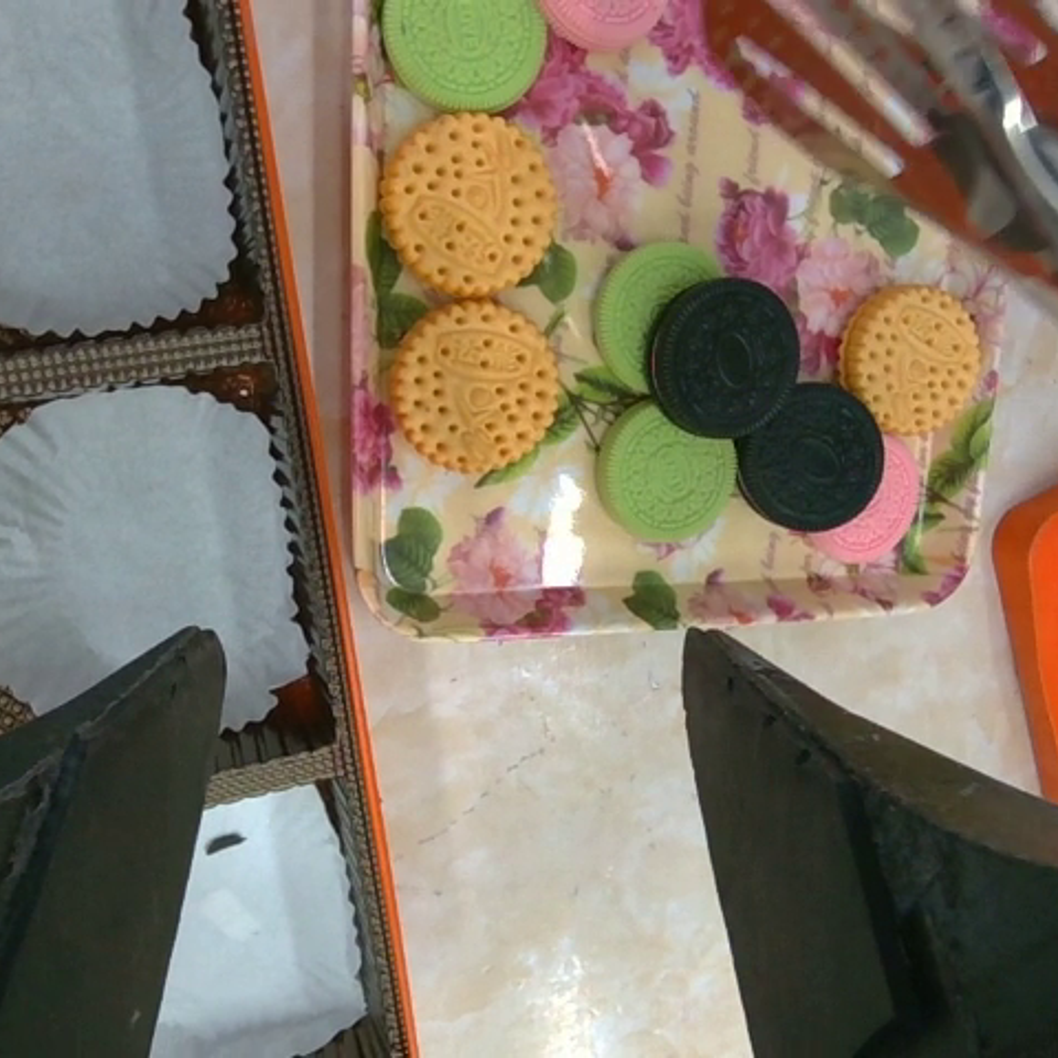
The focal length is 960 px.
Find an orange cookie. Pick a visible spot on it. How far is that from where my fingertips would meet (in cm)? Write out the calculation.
Where the fingertips would meet: at (449, 653), depth: about 14.9 cm
Orange cookie: at (470, 197), depth: about 25.6 cm
Forward = object depth - fingertip depth = 25.6 - 14.9 = 10.7 cm
Right of the fingertips: about 0.6 cm
Down from the fingertips: about -10.9 cm
Distance = sqrt(forward^2 + right^2 + down^2) = sqrt(10.7^2 + 0.6^2 + (-10.9)^2) = 15.3 cm
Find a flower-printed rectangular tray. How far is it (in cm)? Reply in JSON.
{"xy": [494, 556], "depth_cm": 28.9}
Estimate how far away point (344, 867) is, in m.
0.282
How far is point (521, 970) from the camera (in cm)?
32.1
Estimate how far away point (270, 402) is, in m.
0.245
